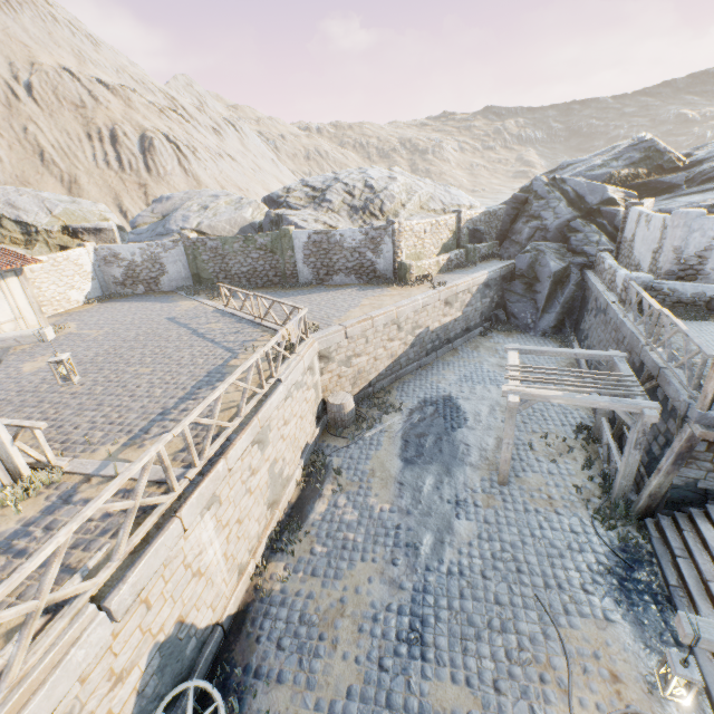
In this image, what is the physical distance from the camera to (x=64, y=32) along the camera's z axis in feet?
187

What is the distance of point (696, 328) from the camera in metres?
11.0

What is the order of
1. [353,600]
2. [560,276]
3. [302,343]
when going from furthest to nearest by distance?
1. [560,276]
2. [302,343]
3. [353,600]

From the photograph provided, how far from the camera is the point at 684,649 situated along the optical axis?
6.38m

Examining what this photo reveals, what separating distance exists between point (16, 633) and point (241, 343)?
9.41 metres

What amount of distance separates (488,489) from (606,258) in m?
13.2

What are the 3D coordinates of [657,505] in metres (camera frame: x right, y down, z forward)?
(7.15, 3.54, 8.48)

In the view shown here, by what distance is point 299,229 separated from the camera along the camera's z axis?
21672 mm

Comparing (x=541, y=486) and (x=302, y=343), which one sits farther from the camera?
(x=302, y=343)

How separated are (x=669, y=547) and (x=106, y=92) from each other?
2811 inches

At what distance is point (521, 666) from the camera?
6.34 metres

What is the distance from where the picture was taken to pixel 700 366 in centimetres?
737

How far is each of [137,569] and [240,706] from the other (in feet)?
11.1

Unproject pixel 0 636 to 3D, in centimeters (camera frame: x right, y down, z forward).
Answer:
(-434, 341, 435)

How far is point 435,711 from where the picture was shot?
5.89 meters

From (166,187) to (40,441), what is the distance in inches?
1755

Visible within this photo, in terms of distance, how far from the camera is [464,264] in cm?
2158

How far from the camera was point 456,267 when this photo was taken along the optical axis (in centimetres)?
2153

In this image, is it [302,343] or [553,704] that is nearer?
[553,704]

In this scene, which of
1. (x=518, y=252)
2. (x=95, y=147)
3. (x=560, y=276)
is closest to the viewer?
(x=560, y=276)

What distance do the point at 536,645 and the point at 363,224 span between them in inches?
918

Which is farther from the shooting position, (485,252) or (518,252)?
(485,252)

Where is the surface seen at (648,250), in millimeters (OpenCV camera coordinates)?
(11434, -4176, 13992)
